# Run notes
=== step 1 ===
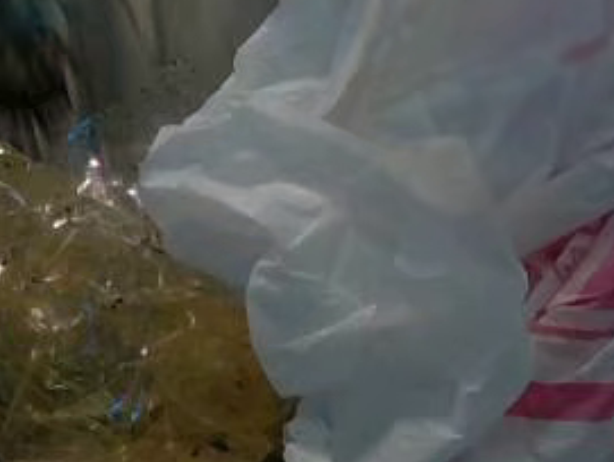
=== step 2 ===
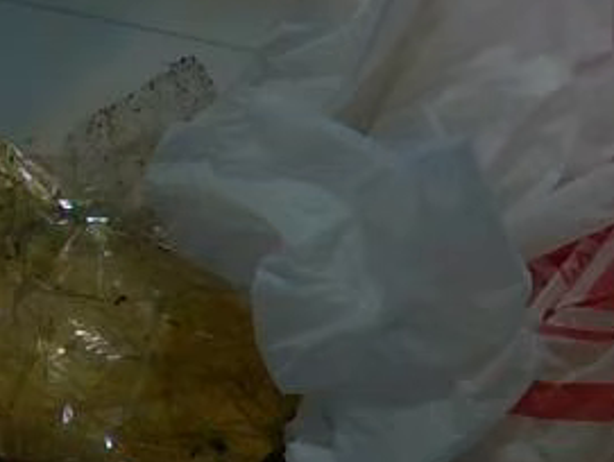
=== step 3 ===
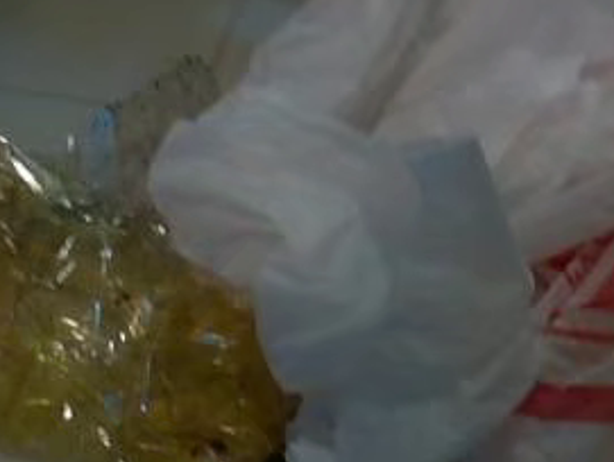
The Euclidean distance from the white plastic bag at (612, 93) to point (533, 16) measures 0.016 m.
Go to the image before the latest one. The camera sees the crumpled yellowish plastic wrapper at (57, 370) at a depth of 0.111 m.
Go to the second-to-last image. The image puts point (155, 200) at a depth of 0.099 m.
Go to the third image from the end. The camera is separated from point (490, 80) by 0.101 m.
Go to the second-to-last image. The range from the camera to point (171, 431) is 0.106 m.
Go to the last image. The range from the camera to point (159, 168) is 0.104 m.
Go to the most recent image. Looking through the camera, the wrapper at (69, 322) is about 0.114 m away.
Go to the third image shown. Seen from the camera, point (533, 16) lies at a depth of 0.118 m.
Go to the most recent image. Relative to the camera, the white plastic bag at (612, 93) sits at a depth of 0.108 m.
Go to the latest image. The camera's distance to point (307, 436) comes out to 0.087 m.
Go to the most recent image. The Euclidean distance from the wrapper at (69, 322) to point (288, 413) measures 0.032 m.
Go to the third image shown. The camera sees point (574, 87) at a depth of 0.110 m.
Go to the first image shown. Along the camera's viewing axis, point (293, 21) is 0.116 m out.
